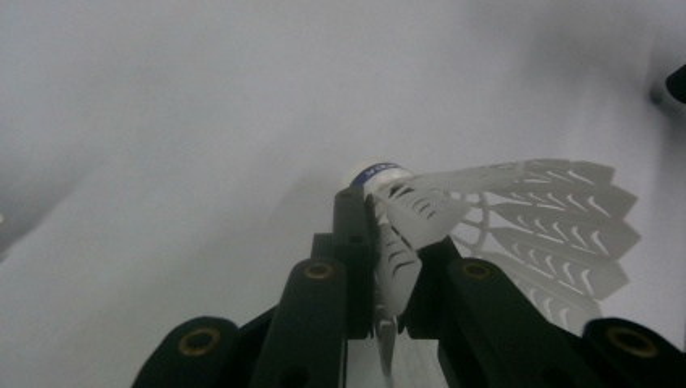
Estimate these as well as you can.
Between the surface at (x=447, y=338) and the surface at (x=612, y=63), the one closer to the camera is the surface at (x=447, y=338).
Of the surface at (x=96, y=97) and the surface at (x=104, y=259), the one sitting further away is the surface at (x=96, y=97).
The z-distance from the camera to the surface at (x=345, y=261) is three inches.
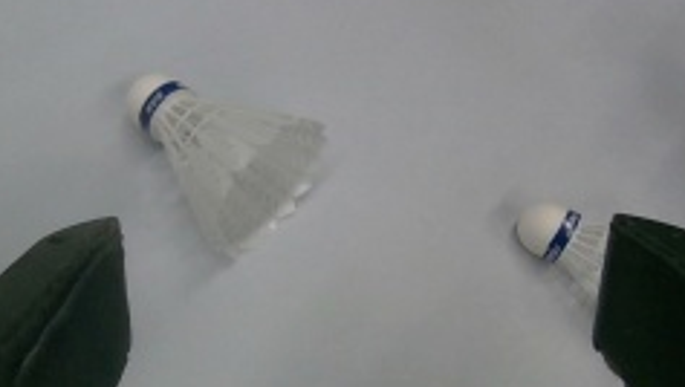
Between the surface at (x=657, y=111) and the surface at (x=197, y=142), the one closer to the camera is the surface at (x=197, y=142).
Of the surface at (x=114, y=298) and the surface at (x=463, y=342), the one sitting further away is the surface at (x=463, y=342).
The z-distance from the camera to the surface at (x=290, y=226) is eleven inches.
